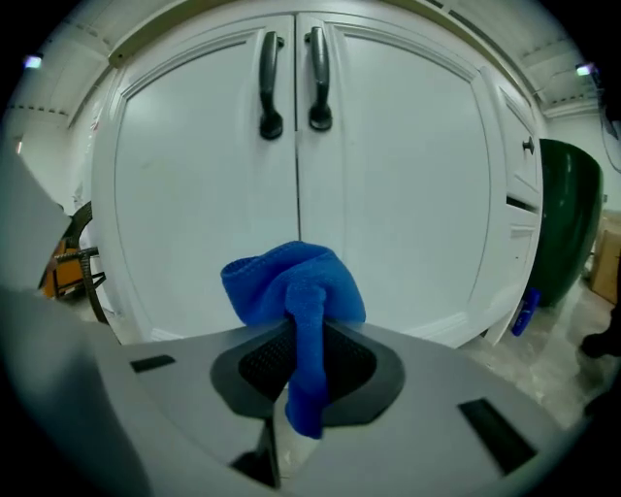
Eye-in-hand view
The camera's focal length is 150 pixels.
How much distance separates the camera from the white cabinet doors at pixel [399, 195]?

About 11.3 centimeters

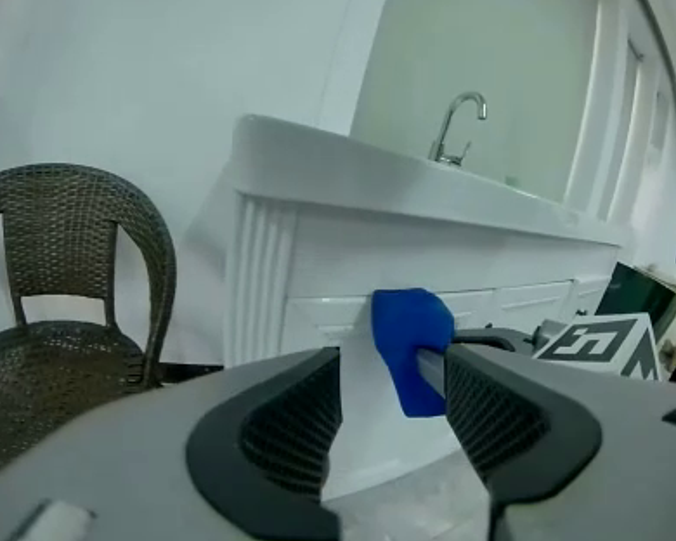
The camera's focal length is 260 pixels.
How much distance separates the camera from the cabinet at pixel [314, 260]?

About 23.4 centimeters

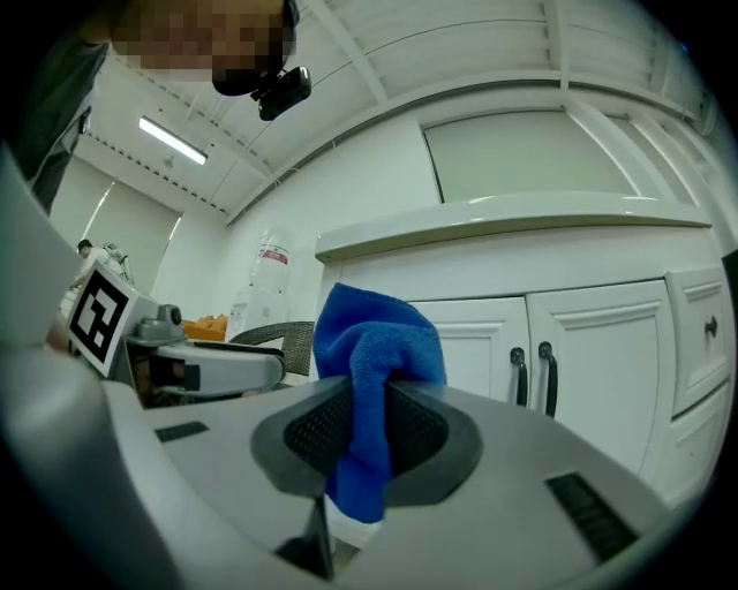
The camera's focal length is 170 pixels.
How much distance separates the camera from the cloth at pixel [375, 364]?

About 9.6 centimeters

